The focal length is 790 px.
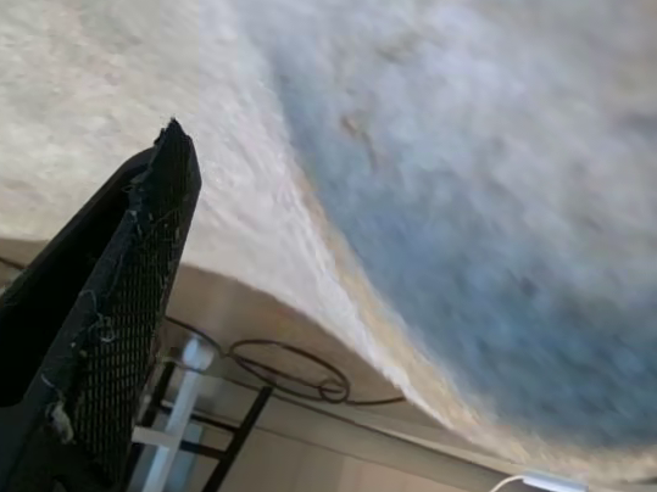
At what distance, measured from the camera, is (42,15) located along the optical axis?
0.236m

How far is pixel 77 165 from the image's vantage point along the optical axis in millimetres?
412

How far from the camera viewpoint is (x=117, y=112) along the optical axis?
0.302 metres

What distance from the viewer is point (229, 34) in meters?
0.196
